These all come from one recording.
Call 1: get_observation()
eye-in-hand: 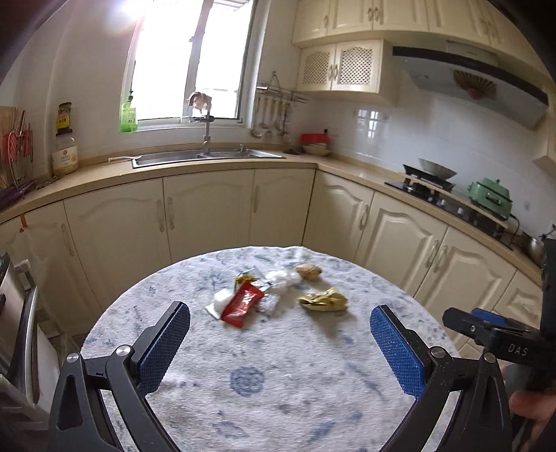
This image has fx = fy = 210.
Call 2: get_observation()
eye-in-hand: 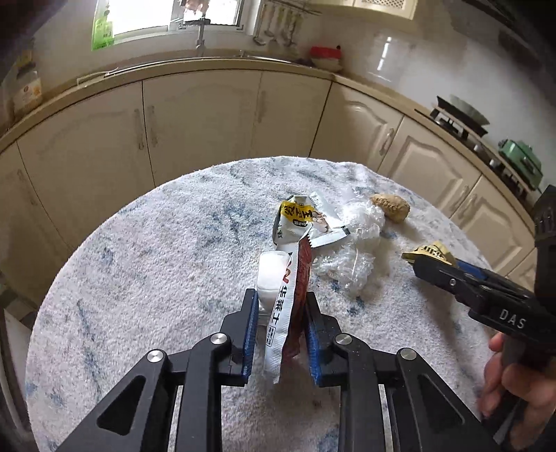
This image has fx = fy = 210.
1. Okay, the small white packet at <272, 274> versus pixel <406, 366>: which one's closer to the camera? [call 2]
Pixel <406, 366> is closer to the camera.
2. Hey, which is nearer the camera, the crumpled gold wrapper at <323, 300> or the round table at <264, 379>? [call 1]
It's the round table.
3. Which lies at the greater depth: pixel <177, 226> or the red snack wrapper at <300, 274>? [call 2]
Farther: pixel <177, 226>
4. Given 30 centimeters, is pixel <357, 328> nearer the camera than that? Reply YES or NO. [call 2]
YES
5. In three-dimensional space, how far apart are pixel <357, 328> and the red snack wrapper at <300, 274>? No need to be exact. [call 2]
Approximately 7 centimeters.
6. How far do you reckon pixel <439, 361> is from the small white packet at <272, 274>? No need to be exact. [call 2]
Around 16 centimeters.
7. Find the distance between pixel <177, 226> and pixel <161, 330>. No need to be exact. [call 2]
roughly 8 centimeters
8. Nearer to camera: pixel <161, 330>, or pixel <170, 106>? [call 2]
Pixel <161, 330> is closer.
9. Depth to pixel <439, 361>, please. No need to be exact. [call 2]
12 centimeters or so.
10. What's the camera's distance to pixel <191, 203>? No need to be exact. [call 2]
Roughly 18 centimeters from the viewpoint.
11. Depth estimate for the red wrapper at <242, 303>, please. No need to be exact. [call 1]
30 centimeters from the camera.
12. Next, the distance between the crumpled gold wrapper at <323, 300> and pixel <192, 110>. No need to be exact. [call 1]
The distance is about 143 centimeters.
